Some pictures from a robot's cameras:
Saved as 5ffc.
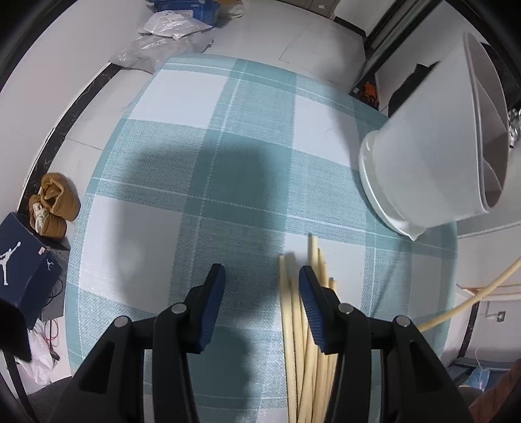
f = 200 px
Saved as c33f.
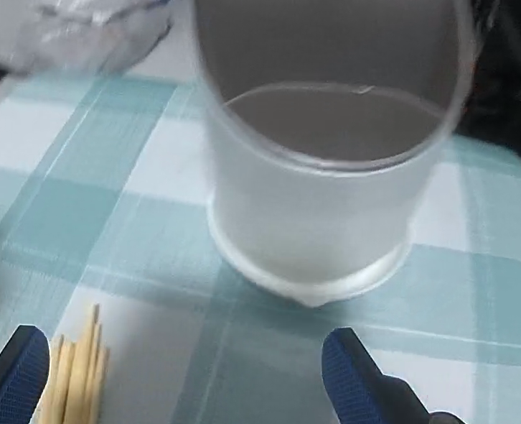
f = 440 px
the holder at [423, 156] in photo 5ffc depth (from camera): 9.9 cm.
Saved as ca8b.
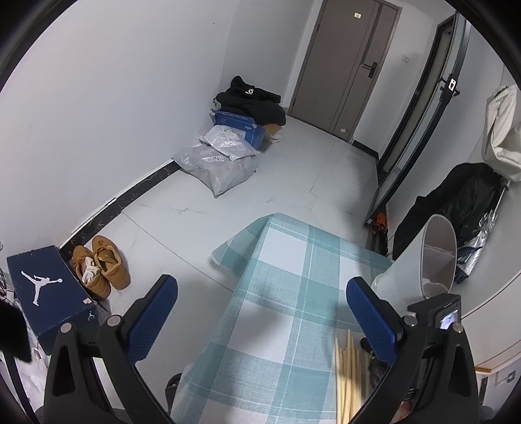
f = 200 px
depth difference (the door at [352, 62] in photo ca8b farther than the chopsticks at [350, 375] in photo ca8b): 130.0 cm.
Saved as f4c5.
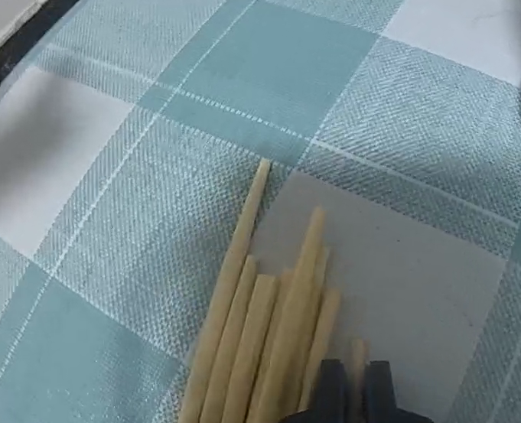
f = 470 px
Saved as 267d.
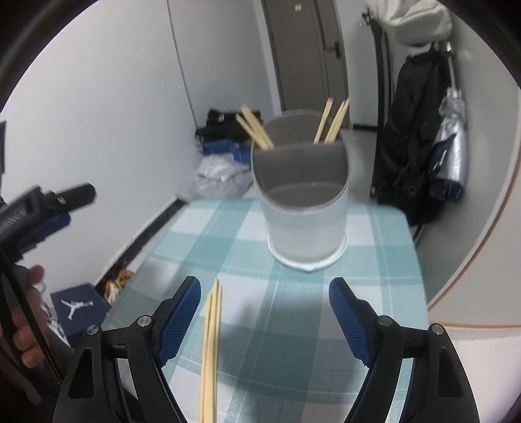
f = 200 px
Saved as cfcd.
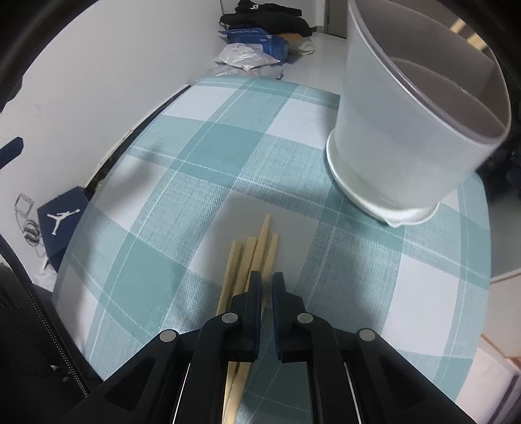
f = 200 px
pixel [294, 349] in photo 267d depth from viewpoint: 18.0 cm.
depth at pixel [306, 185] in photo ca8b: 125.3 cm.
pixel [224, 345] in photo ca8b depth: 20.7 cm.
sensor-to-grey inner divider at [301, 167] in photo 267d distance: 22.4 cm.
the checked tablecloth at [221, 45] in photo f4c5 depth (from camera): 18.3 cm.
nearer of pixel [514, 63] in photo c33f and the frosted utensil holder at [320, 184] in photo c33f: The frosted utensil holder at [320, 184] in photo c33f.
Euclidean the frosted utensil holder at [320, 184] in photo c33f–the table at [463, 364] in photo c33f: 13.5 cm.
